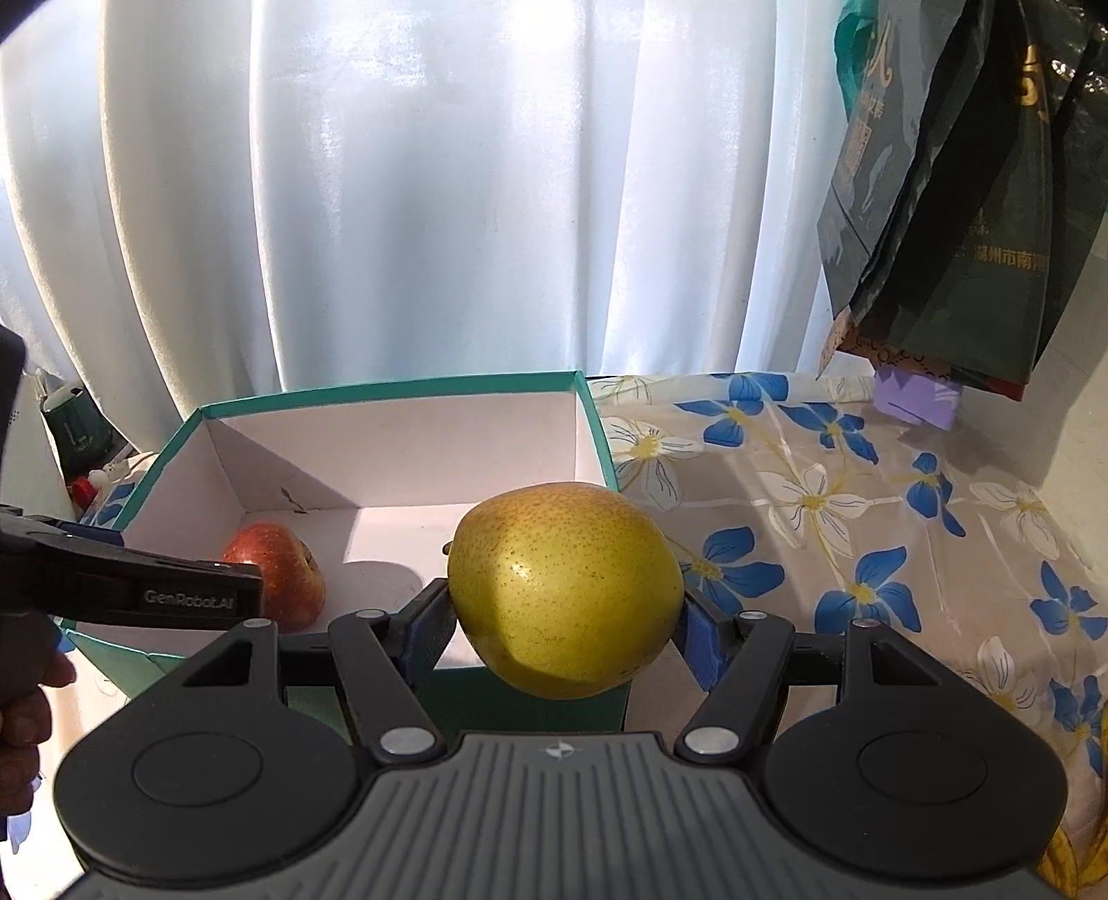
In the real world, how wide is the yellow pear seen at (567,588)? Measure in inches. 2.0 in
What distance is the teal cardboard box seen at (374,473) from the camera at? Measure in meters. 0.361 m
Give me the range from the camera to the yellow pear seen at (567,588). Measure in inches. 4.2 in
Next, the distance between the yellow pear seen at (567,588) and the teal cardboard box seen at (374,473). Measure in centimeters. 29.0 cm
